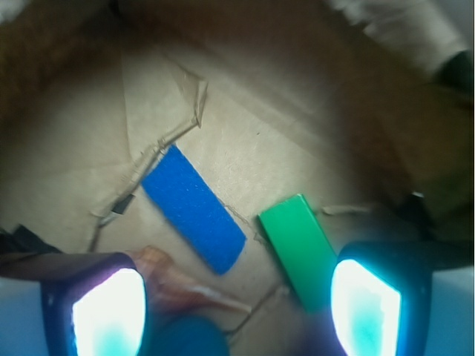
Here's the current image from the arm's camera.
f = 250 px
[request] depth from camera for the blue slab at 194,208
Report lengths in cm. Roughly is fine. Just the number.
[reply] 14
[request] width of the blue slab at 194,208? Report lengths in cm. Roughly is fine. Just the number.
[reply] 3
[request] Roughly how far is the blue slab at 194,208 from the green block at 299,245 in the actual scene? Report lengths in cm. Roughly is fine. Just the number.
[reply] 6
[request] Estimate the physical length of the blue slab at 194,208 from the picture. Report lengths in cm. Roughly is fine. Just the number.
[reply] 7
